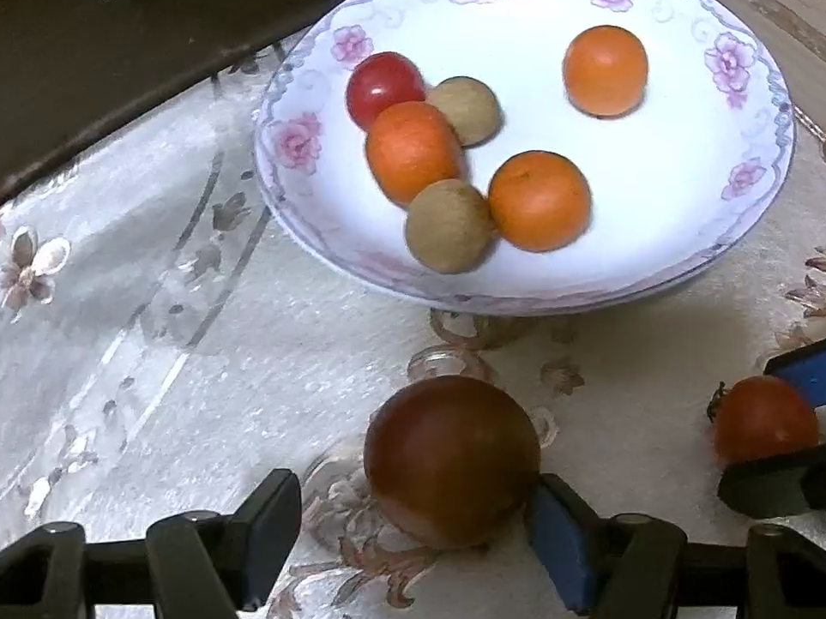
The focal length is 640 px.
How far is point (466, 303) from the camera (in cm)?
15.6
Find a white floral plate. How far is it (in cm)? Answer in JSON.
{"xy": [688, 169], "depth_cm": 19.3}
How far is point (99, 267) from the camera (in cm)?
22.6
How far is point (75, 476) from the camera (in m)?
0.18
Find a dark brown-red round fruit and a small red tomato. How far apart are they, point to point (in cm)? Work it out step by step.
Dark brown-red round fruit: at (449, 467), depth ≈ 13.8 cm
Small red tomato: at (383, 80), depth ≈ 20.5 cm
Difference across the image ≈ 11.7 cm
Depth difference = 20.5 - 13.8 = 6.7 cm
Distance = sqrt(difference across the image^2 + depth difference^2) = sqrt(11.7^2 + 6.7^2) = 13.5 cm
